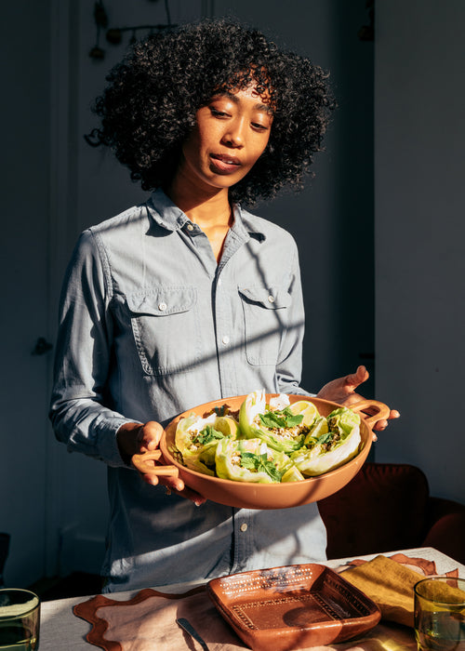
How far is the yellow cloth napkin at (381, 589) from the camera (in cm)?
107.1
